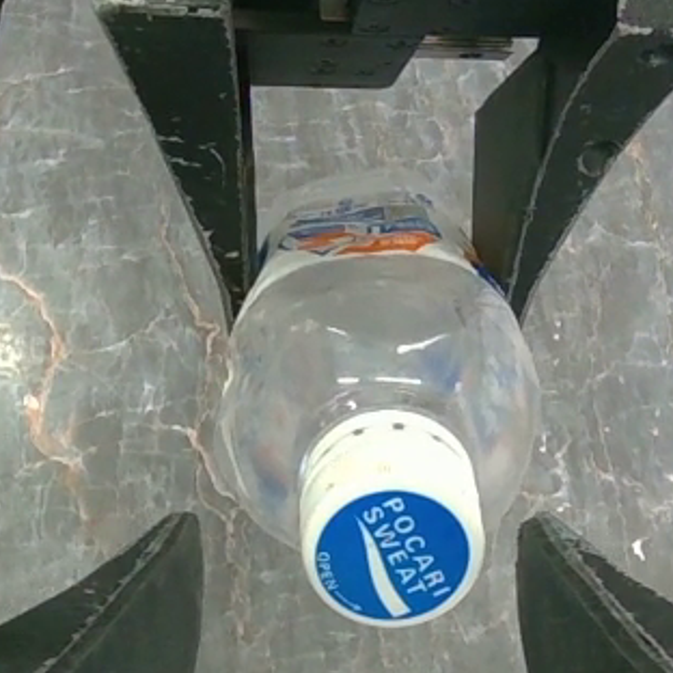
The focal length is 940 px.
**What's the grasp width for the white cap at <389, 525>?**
about 0.028 m

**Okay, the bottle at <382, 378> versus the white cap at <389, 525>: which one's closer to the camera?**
the white cap

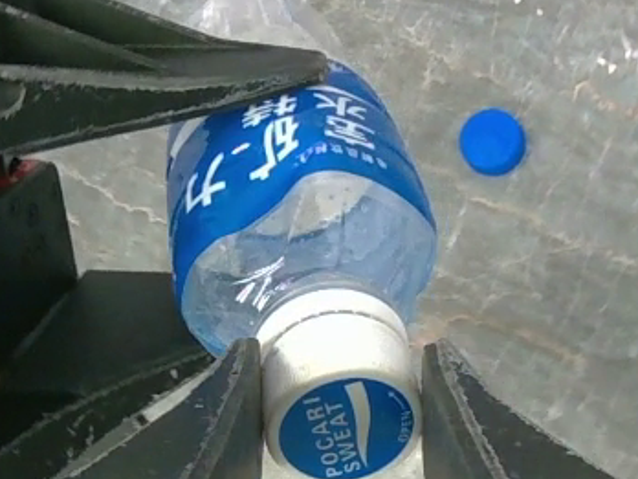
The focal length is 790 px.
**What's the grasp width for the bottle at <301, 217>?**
about 0.059 m

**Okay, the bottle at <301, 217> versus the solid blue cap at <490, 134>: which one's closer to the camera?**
the bottle

